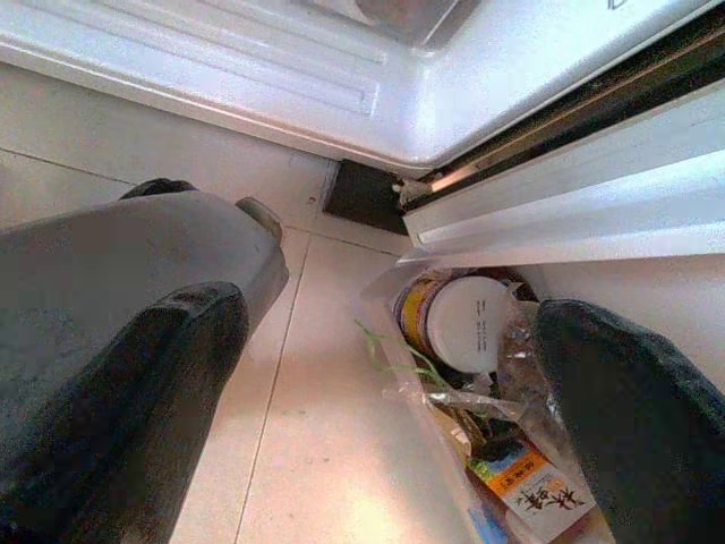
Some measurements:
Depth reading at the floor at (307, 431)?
Somewhere near 0.567 m.
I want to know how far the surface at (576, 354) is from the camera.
I'd say 0.088 m.
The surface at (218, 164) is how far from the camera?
That's 0.532 m.
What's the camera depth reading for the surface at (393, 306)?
It's 0.546 m away.
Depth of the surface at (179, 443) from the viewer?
Around 0.073 m.
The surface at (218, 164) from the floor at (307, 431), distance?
Estimated: 0.341 m.
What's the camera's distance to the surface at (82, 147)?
Around 0.503 m.
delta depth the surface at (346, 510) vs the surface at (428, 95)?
Depth difference is 0.108 m.
